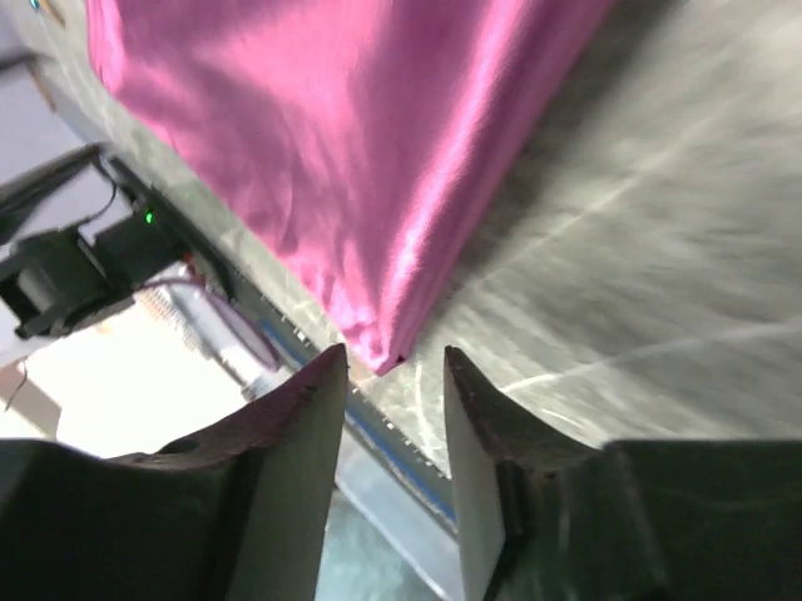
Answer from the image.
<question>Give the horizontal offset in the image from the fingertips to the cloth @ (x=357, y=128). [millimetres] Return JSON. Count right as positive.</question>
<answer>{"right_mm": -11}</answer>
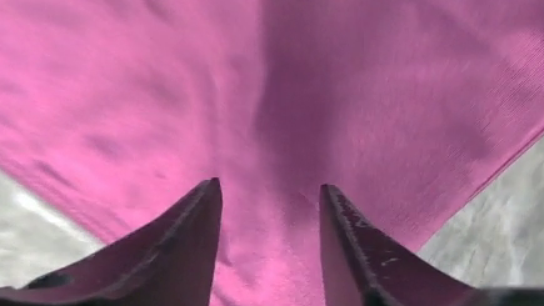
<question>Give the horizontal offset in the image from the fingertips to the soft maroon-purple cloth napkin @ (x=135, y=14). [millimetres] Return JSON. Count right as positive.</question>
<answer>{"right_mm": -51}</answer>
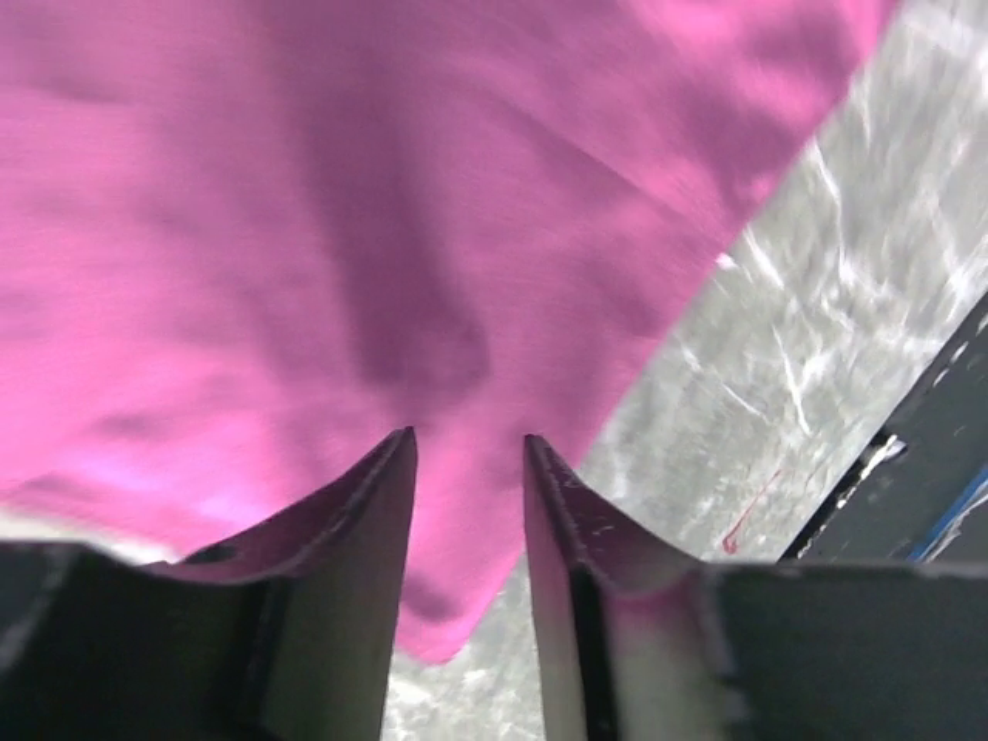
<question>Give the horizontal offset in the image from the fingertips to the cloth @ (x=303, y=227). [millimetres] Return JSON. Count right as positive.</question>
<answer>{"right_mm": -42}</answer>
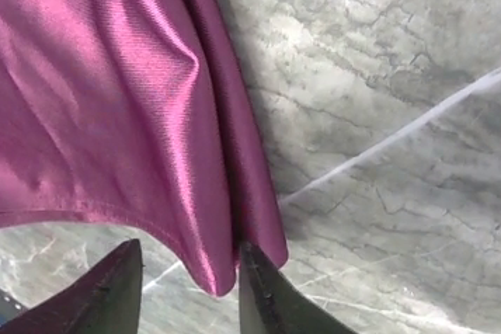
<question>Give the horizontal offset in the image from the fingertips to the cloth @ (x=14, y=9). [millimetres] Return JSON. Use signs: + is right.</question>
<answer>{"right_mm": -62}</answer>
